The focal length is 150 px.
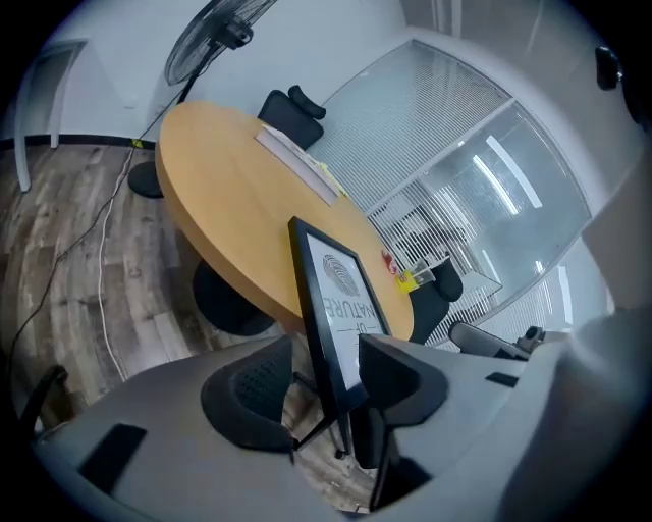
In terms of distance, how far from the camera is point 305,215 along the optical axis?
250 millimetres

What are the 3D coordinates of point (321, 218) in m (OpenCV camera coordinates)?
(-0.010, -0.082, 0.300)

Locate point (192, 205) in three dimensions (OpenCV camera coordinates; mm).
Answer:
(-109, -44, 98)

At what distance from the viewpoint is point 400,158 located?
0.88 metres

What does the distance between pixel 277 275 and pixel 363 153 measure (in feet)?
3.96

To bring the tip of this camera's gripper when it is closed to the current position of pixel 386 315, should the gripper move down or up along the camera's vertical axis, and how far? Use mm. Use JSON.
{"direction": "down", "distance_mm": 53}

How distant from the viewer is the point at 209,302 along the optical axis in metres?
0.58

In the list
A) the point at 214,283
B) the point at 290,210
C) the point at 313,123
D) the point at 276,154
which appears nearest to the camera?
the point at 290,210

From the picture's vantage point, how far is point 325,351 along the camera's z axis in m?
0.10

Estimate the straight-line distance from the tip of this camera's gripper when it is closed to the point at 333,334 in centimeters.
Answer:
2.1

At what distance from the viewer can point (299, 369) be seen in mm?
799

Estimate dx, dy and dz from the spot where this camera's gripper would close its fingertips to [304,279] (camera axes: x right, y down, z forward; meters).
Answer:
(-0.028, -0.035, 0.027)

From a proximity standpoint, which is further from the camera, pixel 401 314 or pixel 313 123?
pixel 313 123

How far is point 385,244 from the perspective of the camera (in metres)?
1.02

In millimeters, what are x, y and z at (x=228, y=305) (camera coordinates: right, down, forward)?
(-427, 199, 591)

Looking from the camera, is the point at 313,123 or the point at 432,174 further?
the point at 313,123

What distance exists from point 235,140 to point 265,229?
23.3cm

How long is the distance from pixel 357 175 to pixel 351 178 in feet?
0.14

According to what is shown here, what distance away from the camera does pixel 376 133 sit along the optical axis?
91.4 cm

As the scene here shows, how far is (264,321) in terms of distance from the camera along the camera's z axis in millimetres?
695

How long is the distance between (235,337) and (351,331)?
78.2 centimetres

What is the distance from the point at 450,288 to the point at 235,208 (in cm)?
100.7

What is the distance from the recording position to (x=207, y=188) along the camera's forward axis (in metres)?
0.12

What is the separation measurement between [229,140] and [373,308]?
14.78 inches

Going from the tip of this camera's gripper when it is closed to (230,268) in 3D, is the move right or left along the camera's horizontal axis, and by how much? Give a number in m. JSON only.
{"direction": "left", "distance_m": 0.081}

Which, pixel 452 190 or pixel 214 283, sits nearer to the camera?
pixel 214 283

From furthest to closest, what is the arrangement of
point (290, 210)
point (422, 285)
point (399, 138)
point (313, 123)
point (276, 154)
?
point (313, 123) > point (399, 138) > point (422, 285) > point (276, 154) > point (290, 210)
